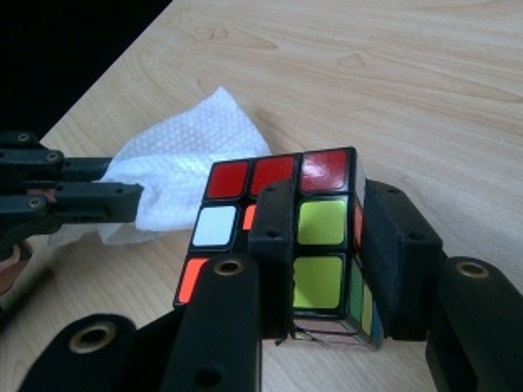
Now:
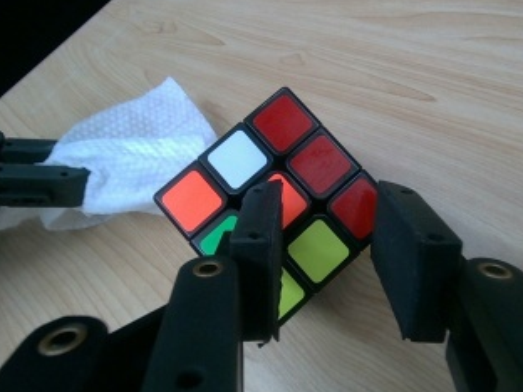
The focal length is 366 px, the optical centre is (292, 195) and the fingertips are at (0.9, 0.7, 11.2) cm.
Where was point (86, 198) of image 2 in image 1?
[139, 214]
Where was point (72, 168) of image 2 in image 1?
[127, 185]
